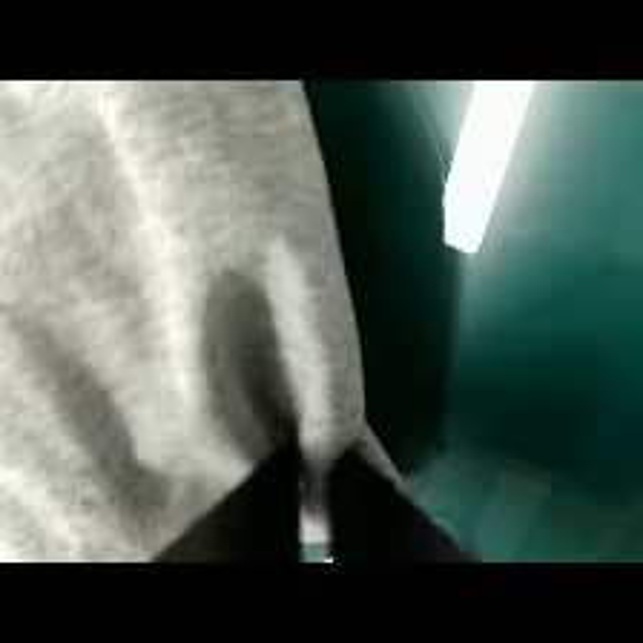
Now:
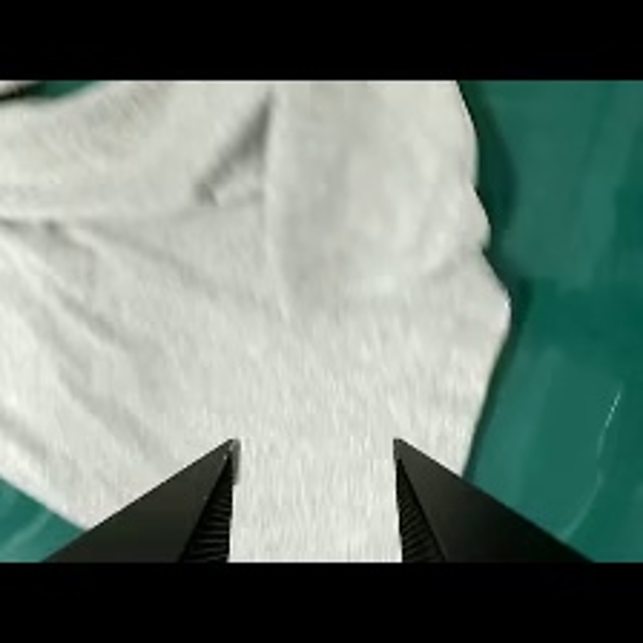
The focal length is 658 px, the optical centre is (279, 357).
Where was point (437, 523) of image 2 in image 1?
on the gripper
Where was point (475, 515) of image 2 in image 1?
on the gripper
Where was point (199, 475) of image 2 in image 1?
on the gripper
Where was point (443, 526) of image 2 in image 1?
on the gripper
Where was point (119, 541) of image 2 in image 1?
on the gripper
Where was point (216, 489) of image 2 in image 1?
on the gripper
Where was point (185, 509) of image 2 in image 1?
on the gripper
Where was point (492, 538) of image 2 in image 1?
on the gripper
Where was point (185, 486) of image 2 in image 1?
on the gripper
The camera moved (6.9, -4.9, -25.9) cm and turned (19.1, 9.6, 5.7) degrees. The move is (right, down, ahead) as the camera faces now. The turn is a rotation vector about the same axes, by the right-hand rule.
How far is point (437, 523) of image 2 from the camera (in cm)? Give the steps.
Same point in image 1: it moves with the camera, so can't triangulate
Depth by eye ≈ 12.4 cm
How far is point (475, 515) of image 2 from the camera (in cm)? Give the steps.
Same point in image 1: it moves with the camera, so can't triangulate
Depth by eye ≈ 12.0 cm
